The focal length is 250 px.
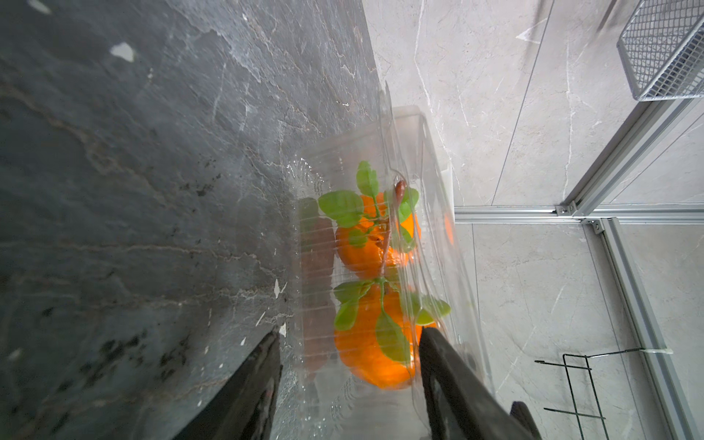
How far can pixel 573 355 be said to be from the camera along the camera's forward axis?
50.6 cm

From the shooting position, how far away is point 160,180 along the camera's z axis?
0.081 m

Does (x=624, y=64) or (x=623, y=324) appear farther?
(x=623, y=324)

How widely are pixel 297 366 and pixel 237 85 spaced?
0.152m

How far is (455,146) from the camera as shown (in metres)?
0.506

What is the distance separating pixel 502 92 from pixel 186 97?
454mm

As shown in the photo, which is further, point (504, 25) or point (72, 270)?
point (504, 25)

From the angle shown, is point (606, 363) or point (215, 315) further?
point (606, 363)

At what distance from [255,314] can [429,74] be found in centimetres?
40.2

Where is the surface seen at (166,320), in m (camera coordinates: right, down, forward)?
(-0.061, 0.034, 0.082)

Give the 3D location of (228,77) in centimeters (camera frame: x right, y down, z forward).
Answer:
(-5.4, -5.4, 10.8)

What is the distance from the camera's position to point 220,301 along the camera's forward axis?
0.102m

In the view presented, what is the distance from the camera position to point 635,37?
27.4 centimetres

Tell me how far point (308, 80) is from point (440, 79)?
29.8cm

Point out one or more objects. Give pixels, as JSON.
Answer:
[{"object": "clear container", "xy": [345, 152]}]

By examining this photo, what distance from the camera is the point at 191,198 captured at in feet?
0.298

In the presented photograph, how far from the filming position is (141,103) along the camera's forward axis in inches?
2.99

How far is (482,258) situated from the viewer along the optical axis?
654mm
